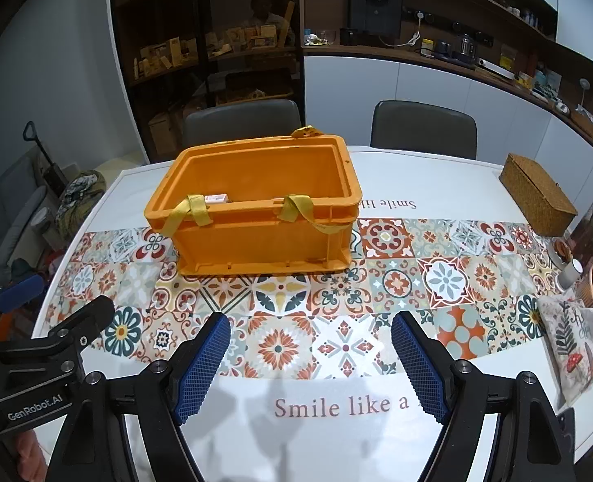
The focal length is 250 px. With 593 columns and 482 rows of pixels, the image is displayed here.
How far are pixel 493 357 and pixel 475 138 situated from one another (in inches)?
27.42

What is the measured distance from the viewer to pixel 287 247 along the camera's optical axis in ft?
1.212

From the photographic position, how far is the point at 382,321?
0.339m

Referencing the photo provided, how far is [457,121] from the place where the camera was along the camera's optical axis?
0.616 meters

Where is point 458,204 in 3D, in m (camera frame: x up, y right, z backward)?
(0.090, 0.383, -0.506)

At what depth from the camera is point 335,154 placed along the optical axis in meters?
0.397

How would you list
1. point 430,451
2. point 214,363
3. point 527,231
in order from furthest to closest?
point 527,231 > point 430,451 > point 214,363

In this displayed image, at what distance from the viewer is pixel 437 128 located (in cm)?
63.7

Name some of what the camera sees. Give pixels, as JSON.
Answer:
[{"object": "wicker box", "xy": [538, 194]}, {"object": "printed cloth pouch", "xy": [573, 344]}, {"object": "small jar", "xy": [569, 274]}]

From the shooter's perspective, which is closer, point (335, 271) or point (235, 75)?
point (335, 271)

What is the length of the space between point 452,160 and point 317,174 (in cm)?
48.8

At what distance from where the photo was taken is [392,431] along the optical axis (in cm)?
23.2

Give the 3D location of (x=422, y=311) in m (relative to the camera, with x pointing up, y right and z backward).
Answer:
(-0.108, 0.192, -0.342)

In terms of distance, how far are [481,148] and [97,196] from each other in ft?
7.003

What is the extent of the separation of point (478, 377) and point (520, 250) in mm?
555

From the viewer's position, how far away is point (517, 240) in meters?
0.420

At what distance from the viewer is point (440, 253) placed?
0.415 metres
